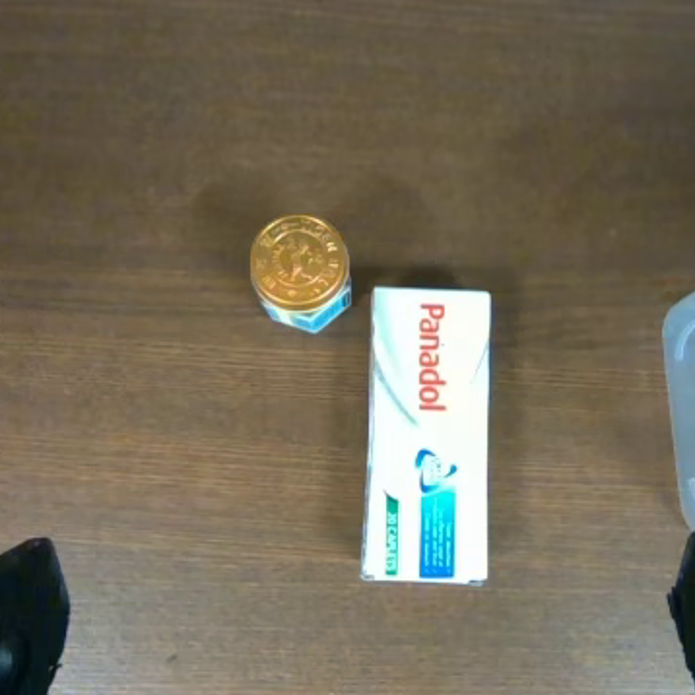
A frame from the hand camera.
(1) How much left-right adjustment before the fingers are lined up with the white Panadol box @ (424, 540)?
Solution: 1.9 cm to the right, approximately.
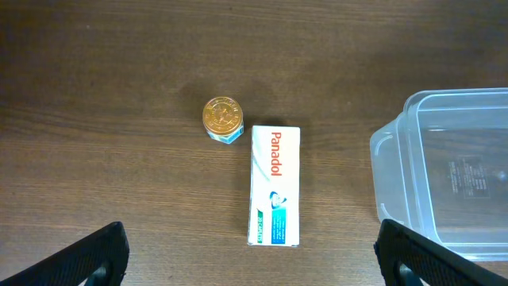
(2) How much left-right adjustment before the fingers are lined up with the gold lid @ (223, 115)?
Solution: 3.0 cm to the left, approximately.
